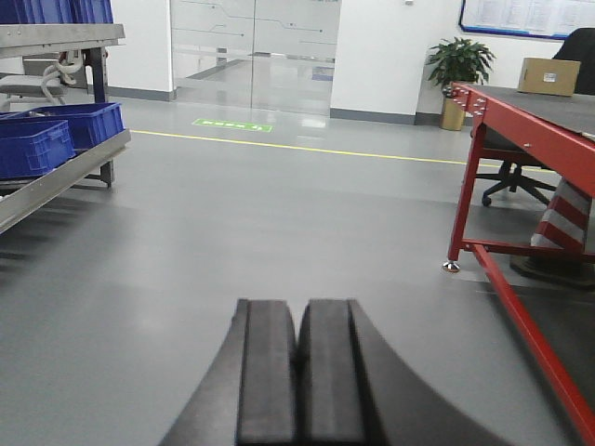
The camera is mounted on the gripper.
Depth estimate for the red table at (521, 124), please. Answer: 157 cm
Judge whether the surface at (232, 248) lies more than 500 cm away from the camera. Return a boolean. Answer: false
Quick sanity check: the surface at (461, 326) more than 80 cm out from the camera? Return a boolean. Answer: true
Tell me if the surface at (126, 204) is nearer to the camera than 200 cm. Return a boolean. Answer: false
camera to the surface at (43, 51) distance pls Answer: 170 cm
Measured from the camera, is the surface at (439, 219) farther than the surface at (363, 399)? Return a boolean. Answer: true
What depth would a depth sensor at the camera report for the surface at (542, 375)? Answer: 150 cm
